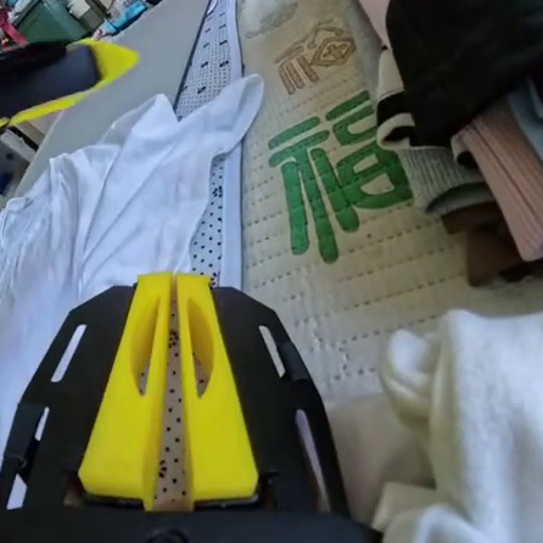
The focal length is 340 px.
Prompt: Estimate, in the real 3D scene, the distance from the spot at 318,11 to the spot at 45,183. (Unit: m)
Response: 0.603 m

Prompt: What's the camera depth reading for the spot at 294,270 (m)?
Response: 0.242 m

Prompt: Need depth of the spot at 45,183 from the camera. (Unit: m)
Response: 0.607 m

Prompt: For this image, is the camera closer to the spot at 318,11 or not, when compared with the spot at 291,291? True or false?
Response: false

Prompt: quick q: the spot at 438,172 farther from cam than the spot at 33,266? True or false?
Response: false

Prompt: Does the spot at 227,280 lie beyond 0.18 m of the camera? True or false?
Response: true

